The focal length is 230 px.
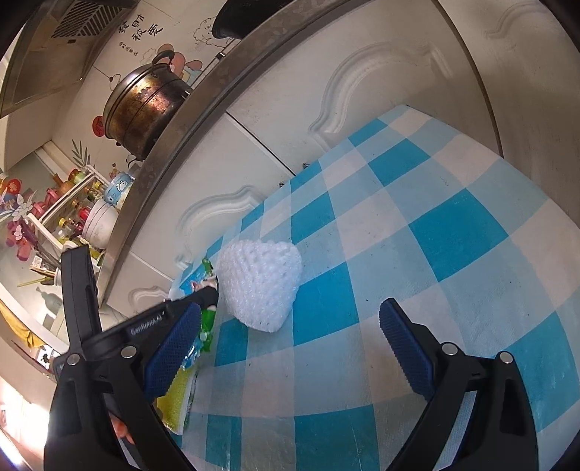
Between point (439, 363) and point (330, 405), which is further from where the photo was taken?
point (330, 405)

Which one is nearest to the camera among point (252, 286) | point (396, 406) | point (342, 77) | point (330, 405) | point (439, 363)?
point (439, 363)

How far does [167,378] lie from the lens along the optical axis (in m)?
0.066

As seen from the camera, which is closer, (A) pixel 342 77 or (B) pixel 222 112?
(A) pixel 342 77

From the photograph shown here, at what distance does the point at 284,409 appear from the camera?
128 mm

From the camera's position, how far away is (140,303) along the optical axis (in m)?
0.621

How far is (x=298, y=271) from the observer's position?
0.197 meters

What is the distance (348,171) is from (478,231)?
0.574 feet

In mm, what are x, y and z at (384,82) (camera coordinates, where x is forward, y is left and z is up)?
(276, -145, 237)

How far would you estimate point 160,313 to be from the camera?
0.140m

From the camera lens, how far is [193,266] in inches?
18.41

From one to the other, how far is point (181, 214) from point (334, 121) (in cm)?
32.9

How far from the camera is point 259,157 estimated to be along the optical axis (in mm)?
358

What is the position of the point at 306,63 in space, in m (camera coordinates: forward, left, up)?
(0.262, -0.023, 0.248)

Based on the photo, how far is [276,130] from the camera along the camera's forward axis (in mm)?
330

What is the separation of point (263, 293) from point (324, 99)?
0.288m

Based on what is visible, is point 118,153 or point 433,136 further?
point 118,153

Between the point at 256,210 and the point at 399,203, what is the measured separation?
26.5cm

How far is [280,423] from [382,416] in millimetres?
75

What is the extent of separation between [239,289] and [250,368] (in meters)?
0.073

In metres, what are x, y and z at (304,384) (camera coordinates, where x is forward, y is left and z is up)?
(0.133, -0.010, -0.101)

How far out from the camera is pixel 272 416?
0.423ft

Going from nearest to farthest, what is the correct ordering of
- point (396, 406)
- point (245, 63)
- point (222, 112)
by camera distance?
point (396, 406)
point (245, 63)
point (222, 112)
